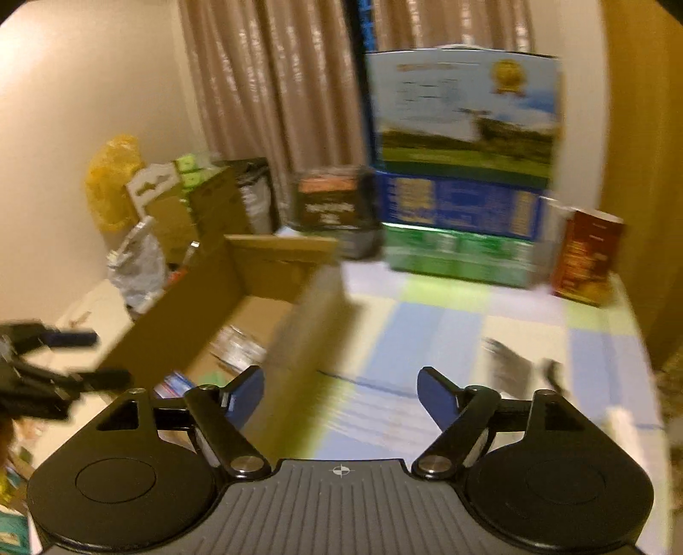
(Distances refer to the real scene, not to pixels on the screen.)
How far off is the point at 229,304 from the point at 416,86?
461mm

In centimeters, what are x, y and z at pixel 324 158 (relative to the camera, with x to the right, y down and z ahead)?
(-9.1, -71.9, 156.7)

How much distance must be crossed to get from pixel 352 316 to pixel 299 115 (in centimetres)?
132.6

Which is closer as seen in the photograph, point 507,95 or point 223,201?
point 507,95

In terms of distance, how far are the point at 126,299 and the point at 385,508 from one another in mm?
1264

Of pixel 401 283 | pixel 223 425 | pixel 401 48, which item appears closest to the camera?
pixel 223 425

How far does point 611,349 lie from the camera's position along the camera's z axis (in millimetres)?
347

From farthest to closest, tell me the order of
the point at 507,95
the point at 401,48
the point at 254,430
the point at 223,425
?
the point at 401,48 > the point at 507,95 > the point at 254,430 > the point at 223,425

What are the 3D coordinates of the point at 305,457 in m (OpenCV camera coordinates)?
(-0.040, 0.179, 0.321)

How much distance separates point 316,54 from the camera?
1.172 m

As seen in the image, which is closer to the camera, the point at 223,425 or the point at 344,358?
the point at 223,425

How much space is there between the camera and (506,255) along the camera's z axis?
0.463 meters

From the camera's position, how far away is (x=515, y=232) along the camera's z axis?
439 millimetres

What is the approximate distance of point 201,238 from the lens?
1.159 m

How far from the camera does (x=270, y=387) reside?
0.970ft

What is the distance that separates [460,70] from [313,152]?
133.0 centimetres

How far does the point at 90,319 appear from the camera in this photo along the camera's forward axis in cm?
109.6

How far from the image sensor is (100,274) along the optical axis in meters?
1.347

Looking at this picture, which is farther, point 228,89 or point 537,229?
point 228,89

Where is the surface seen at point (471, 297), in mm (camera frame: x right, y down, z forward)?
(211, 2, 493)

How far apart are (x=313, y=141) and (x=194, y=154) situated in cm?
60.6

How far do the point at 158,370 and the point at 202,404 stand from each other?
1.250 ft

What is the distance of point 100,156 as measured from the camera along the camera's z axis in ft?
3.641
